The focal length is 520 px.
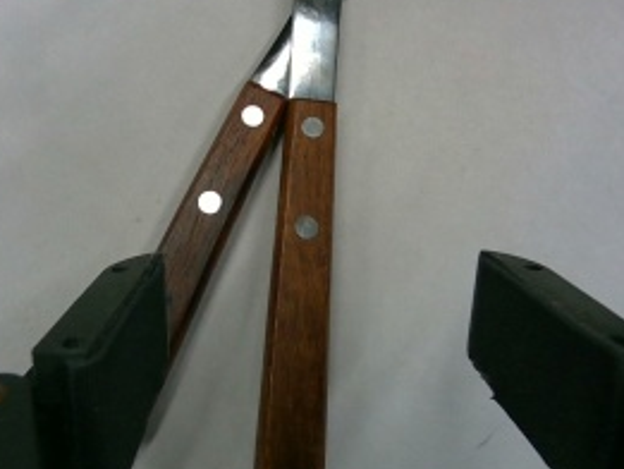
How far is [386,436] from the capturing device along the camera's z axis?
13.0cm

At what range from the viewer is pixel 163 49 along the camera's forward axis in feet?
0.49

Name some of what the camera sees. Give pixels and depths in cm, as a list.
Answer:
- knife handle (295, 288): 12.8 cm
- fork handle (209, 221): 12.8 cm

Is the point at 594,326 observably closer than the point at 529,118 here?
Yes

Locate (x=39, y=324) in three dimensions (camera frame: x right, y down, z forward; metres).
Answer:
(-0.068, 0.022, 0.124)

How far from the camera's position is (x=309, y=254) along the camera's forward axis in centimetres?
13.1

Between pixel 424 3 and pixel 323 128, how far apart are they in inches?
2.42

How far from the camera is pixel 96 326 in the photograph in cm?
6.8

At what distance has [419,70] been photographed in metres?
0.16

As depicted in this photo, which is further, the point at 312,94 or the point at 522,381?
the point at 312,94

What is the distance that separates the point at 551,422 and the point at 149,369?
63mm

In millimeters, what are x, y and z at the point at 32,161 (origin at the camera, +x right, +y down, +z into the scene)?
(-75, -20, 135)

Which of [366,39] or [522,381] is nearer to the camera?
[522,381]

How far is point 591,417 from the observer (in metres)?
0.07

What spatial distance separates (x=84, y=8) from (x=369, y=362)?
0.13m

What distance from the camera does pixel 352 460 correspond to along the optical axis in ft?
0.42

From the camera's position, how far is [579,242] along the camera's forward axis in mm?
154
